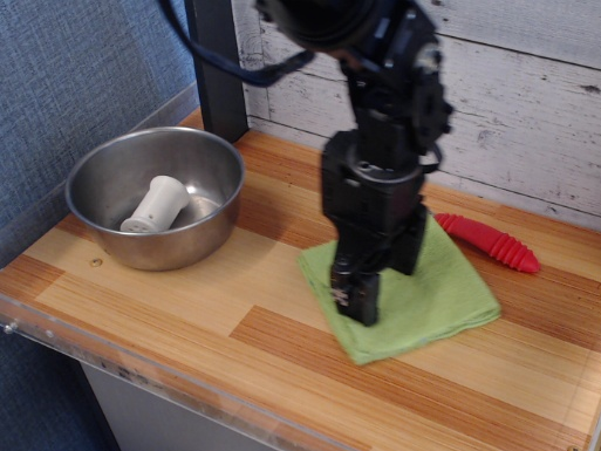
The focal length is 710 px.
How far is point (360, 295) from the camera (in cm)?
42.2
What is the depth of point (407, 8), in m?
0.305
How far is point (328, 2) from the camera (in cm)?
25.8
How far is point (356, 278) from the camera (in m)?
0.413
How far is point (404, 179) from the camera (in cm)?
38.7
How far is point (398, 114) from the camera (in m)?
0.364
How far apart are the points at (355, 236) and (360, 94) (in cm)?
8.1
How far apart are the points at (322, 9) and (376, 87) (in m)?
0.120
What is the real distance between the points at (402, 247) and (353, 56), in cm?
19.1
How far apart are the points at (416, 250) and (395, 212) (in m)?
0.063
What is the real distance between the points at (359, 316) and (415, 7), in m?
0.202
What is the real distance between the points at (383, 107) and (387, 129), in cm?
1.2
